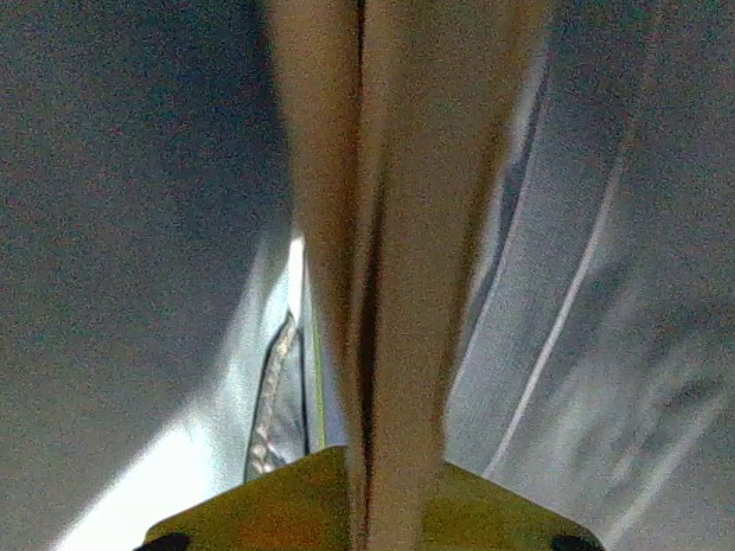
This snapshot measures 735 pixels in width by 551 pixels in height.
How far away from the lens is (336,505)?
0.07 meters

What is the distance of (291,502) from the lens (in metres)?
0.07

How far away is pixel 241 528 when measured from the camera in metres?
0.07

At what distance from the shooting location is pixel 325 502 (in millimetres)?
72

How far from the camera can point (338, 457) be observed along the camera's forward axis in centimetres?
8.5

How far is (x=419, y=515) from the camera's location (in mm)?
70

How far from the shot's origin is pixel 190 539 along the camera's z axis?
6.3cm

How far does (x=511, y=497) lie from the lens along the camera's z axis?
7.3cm

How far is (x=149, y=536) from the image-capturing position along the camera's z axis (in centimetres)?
6.3
